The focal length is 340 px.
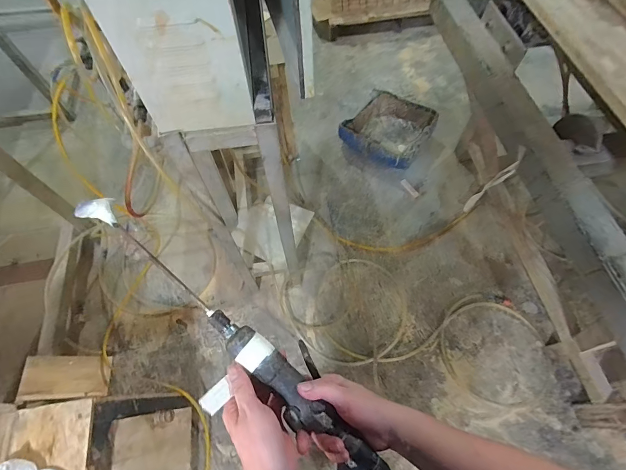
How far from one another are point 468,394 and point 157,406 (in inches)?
40.84

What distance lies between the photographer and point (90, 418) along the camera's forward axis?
0.702m

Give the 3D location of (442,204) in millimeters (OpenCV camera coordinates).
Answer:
(598, -142, 1563)

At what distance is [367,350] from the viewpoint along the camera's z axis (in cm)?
129.4

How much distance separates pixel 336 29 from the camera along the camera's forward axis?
1.939 metres

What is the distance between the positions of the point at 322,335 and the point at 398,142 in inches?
41.19

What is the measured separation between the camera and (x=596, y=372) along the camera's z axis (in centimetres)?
110.3

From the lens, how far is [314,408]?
0.375 m

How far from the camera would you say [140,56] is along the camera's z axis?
46.6 centimetres

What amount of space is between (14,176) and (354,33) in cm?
183.5

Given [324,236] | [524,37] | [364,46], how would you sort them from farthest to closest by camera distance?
[364,46] > [324,236] > [524,37]

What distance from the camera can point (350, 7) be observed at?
190.7 centimetres

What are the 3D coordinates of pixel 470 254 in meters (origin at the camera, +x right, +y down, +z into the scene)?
(0.680, 0.082, 1.459)

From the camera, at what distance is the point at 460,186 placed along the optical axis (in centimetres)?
158.8

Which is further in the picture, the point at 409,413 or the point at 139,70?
the point at 139,70

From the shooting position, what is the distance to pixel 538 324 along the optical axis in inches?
52.27

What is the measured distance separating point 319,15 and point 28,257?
1.965 m

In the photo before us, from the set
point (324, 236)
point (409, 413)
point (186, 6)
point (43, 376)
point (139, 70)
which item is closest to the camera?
point (409, 413)

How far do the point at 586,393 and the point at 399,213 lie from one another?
926 millimetres

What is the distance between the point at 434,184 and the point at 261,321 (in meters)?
0.998

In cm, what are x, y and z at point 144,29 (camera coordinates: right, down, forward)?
(-21.6, -26.3, 43.3)

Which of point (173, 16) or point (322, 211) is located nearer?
point (173, 16)

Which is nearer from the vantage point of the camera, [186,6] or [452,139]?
[186,6]
